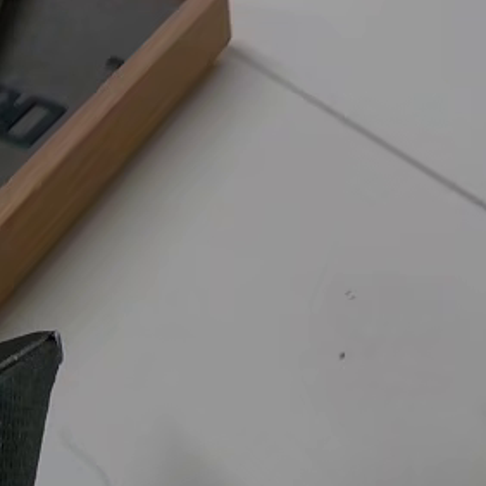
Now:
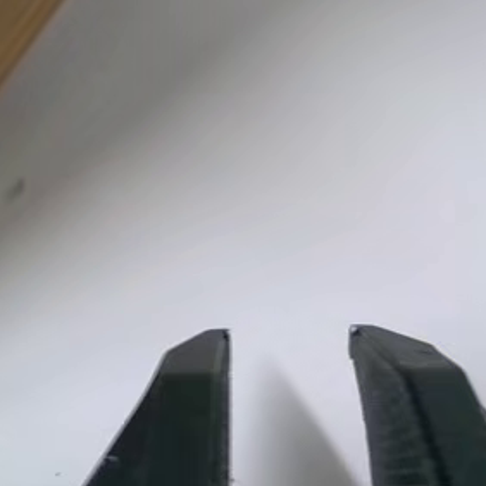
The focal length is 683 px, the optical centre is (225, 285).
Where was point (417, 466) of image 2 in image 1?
on the gripper
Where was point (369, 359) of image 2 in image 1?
on the gripper
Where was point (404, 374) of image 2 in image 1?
on the gripper
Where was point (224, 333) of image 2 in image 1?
moved
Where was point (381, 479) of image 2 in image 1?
on the gripper
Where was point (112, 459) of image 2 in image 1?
on the gripper
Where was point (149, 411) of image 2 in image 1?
on the gripper
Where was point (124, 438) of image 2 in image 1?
on the gripper
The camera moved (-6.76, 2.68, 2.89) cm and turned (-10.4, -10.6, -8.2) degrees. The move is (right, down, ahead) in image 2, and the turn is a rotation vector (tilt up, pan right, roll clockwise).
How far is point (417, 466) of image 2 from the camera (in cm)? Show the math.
Same point in image 1: it moves with the camera, so can't triangulate
Depth ≈ 6.9 cm
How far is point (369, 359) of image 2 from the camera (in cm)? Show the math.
Same point in image 1: it moves with the camera, so can't triangulate
Depth ≈ 8.8 cm
